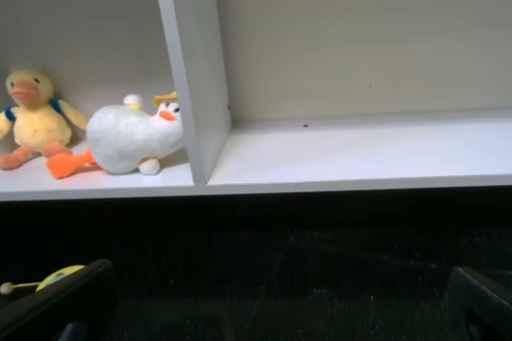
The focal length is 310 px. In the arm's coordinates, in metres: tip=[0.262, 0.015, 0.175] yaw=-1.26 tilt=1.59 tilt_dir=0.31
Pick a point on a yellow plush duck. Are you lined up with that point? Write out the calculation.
Yellow plush duck: pixel (42, 129)
Spot straight below the gripper: below the picture
Error right in the picture ≈ -0.307 m
Error up in the picture ≈ 0.310 m
Picture right, in the arm's axes = (cos(yaw), sin(yaw)) = (cos(-1.26), sin(-1.26)) = (0.306, -0.952)
Picture up, in the arm's axes = (-sin(yaw), cos(yaw)) = (0.952, 0.306)
Move = error right × picture right + error up × picture up = -0.307 × (0.306, -0.952) + 0.310 × (0.952, 0.306) = (0.201, 0.387) m
Goal = tip + move = (0.262, 0.015) + (0.201, 0.387) = (0.463, 0.402) m
Distance to move = √(0.201² + 0.387²) = 0.436 m
Lined up (within 0.02 m)? 0.436 ≥ 0.02, so no
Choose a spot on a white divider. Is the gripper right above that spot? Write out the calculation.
White divider: pixel (189, 15)
Spot straight below the gripper: below the picture
Error right in the picture ≈ -0.068 m
Error up in the picture ≈ 0.244 m
Picture right, in the arm's axes = (cos(yaw), sin(yaw)) = (cos(-1.26), sin(-1.26)) = (0.306, -0.952)
Picture up, in the arm's axes = (-sin(yaw), cos(yaw)) = (0.952, 0.306)
Move = error right × picture right + error up × picture up = -0.068 × (0.306, -0.952) + 0.244 × (0.952, 0.306) = (0.211, 0.139) m
Goal = tip + move = (0.262, 0.015) + (0.211, 0.139) = (0.473, 0.154) m
Distance to move = √(0.211² + 0.139²) = 0.253 m
Lined up (within 0.02 m)? 0.253 ≥ 0.02, so no
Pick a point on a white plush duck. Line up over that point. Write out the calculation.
White plush duck: pixel (135, 137)
Spot straight below the gripper: below the picture
Error right in the picture ≈ -0.146 m
Error up in the picture ≈ 0.234 m
Picture right, in the arm's axes = (cos(yaw), sin(yaw)) = (cos(-1.26), sin(-1.26)) = (0.306, -0.952)
Picture up, in the arm's axes = (-sin(yaw), cos(yaw)) = (0.952, 0.306)
Move = error right × picture right + error up × picture up = -0.146 × (0.306, -0.952) + 0.234 × (0.952, 0.306) = (0.178, 0.211) m
Goal = tip + move = (0.262, 0.015) + (0.178, 0.211) = (0.440, 0.226) m
Distance to move = √(0.178² + 0.211²) = 0.276 m
Lined up before moving (within 0.02 m)? 0.276 ≥ 0.02, so no
